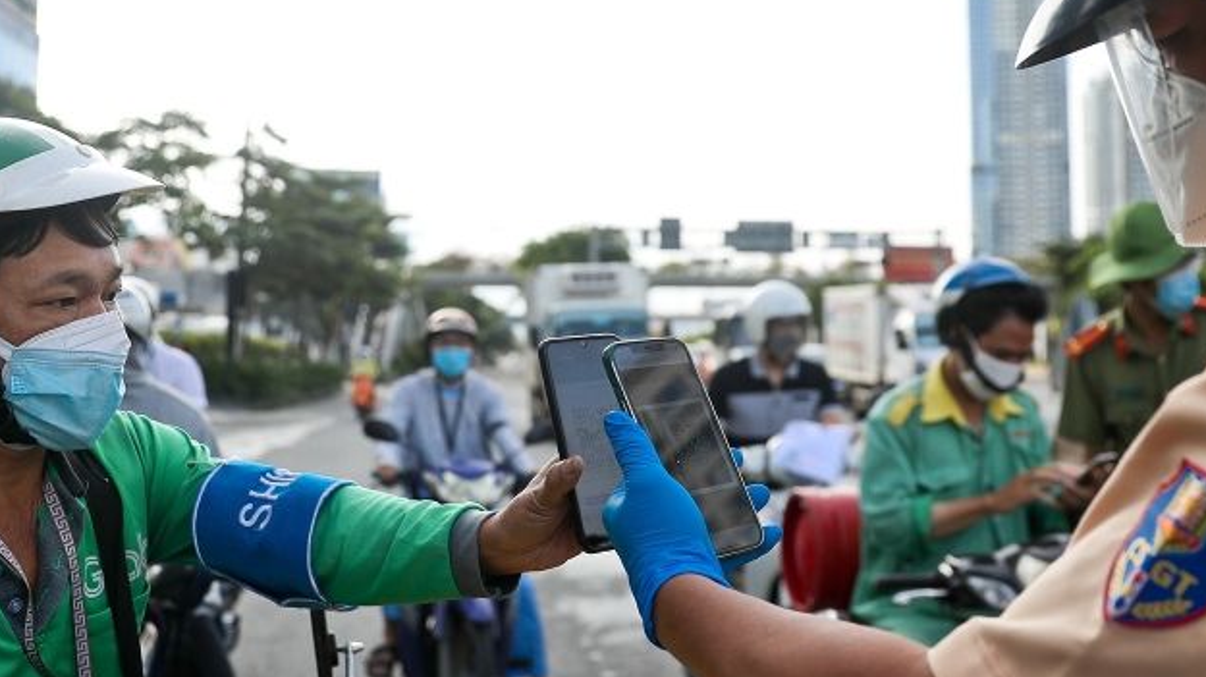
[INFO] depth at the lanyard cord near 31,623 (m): 1.21
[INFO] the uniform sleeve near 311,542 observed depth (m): 1.32
